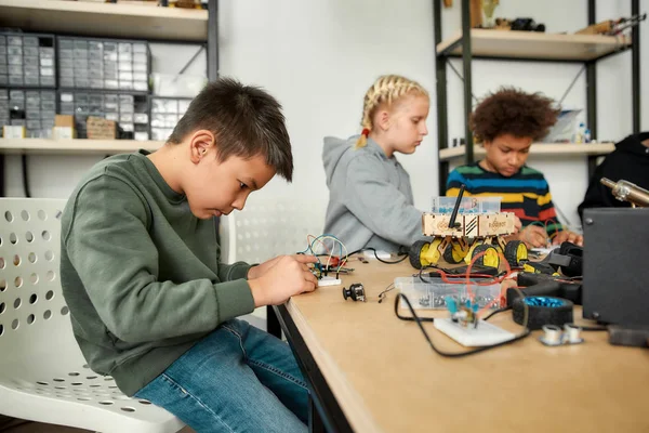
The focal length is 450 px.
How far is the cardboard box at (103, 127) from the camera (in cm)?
167.2
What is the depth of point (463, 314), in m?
0.49
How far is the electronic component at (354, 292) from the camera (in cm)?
66.8
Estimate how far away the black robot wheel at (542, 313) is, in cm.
50.7
